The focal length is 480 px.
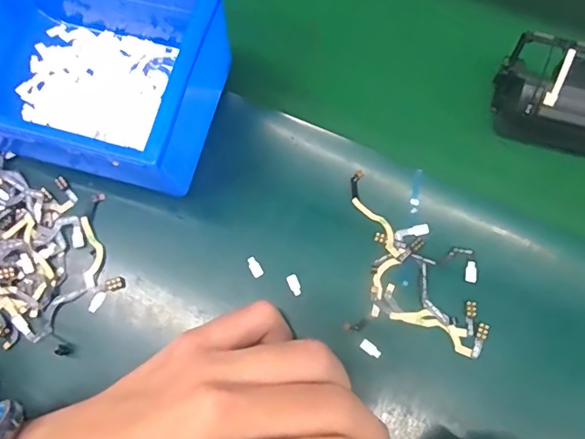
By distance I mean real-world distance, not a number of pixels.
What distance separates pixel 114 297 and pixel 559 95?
253 mm

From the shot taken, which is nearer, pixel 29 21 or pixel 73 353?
pixel 73 353

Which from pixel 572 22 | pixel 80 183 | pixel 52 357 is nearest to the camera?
pixel 52 357

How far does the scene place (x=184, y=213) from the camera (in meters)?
0.255

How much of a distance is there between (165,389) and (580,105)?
24.3 centimetres

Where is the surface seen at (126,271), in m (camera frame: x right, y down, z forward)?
(-0.087, 0.027, 0.250)

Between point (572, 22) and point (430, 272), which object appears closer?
point (430, 272)

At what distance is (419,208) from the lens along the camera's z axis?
0.832 ft

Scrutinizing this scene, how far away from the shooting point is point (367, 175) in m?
0.258

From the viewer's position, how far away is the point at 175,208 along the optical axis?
0.841ft

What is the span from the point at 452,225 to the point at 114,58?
215 millimetres

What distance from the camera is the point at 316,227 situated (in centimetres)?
25.1

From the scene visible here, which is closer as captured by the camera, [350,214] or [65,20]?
[350,214]

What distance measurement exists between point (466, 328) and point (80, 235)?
0.676 feet

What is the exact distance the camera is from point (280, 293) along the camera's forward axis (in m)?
0.244

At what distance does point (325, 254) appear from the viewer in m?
0.249

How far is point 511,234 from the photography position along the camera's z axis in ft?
0.813

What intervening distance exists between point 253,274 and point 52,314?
0.344 ft

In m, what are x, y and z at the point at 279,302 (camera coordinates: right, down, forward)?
(-0.006, 0.042, 0.243)

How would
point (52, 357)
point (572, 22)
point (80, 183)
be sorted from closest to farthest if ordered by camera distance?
point (52, 357)
point (80, 183)
point (572, 22)

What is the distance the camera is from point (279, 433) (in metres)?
0.165

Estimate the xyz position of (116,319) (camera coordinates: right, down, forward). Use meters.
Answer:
(-0.091, 0.051, 0.245)

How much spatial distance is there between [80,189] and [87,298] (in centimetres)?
6.2
